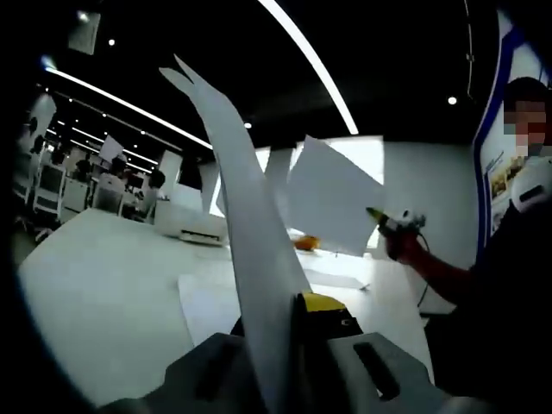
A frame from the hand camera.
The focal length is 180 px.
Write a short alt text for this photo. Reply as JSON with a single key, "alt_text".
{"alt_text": "Wide-angle view from a gripper holding a thin white sheet over a white table in an office, with a person at the right holding a handheld device."}
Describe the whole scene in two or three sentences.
A gripper at the bottom of the view holds a tall, thin white sheet above a white table in an office with a black ceiling and bright strip lights. On the right, a person in dark clothing holds up a device with a pointed tip. Other people and chairs can be seen in the background on the left.
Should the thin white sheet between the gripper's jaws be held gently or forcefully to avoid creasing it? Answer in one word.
Gently
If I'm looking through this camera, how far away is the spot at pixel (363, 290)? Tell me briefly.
Around 469 millimetres.
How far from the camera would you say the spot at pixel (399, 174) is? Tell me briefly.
Its depth is about 2339 millimetres.
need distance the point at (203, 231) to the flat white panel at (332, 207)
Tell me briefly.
Around 672 millimetres, point to point.
